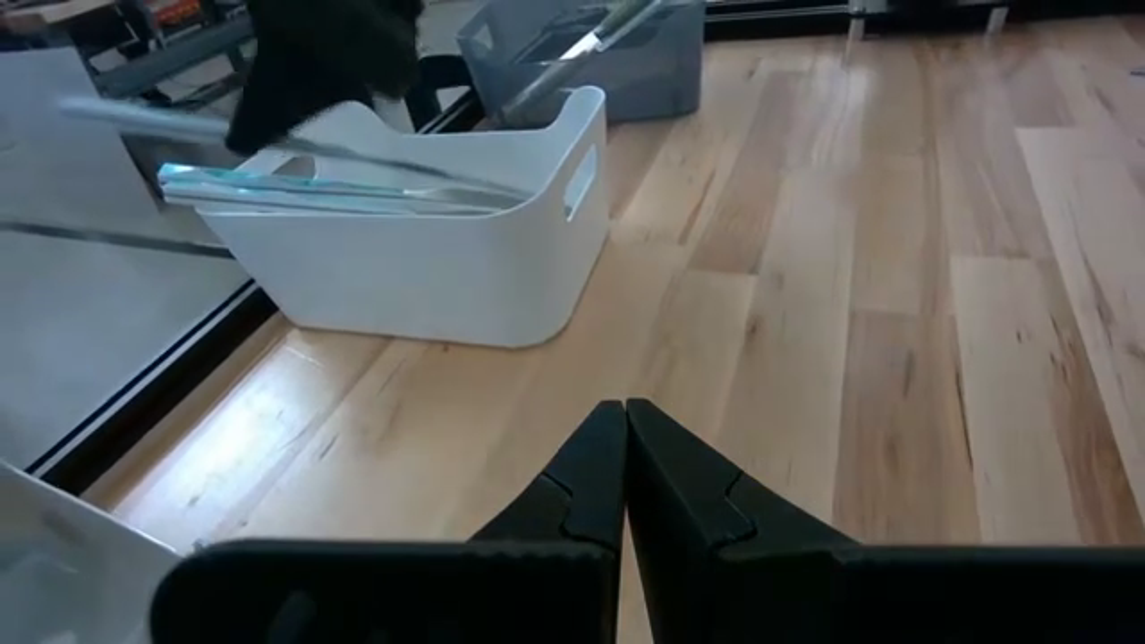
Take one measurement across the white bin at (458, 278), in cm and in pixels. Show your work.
Real size ≈ 20.0 cm
Opposite edges: (222, 239), (606, 213)
Size in pixels = √((606 − 222)² + (239 − 213)²) = 385 px
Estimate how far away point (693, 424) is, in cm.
23.7
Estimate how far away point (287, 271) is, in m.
0.30
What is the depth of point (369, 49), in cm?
19.1
